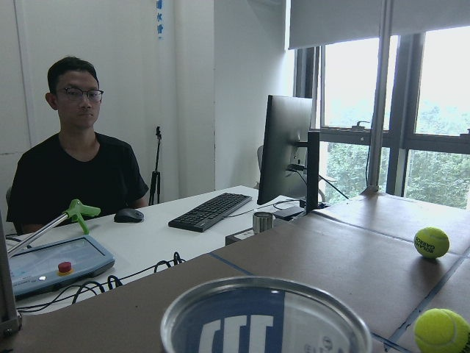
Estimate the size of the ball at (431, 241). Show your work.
True size ≈ 6.4 cm
Edge pixels: (431, 227), (431, 257)
Size in the image = 257 − 227 = 30 px
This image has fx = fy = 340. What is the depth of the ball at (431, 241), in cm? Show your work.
Depth = focal length × true size / size in the image = 340 × 6.4 / 30 = 72.5 cm
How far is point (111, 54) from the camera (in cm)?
243.6
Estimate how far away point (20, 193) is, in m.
1.19
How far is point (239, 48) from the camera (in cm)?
242.1
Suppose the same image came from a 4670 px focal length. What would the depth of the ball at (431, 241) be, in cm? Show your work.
Depth = focal length × true size / size in the image = 4670 × 6.4 / 30 = 996.3 cm
